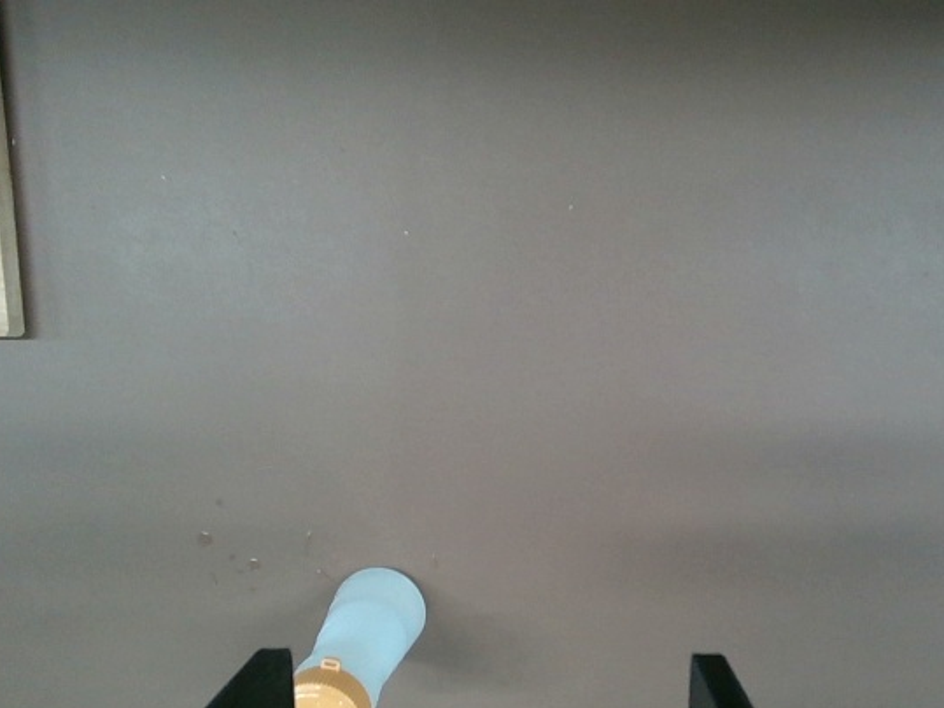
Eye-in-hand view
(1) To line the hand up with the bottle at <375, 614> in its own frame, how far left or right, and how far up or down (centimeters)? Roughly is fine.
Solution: The sideways and vertical offset from the gripper's axis to the bottle at <375, 614> is 10 cm left and 10 cm down.
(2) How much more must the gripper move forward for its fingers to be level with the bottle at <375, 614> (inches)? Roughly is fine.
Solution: Along where the gripper points, the separation between its tips and the bottle at <375, 614> is 11 in.
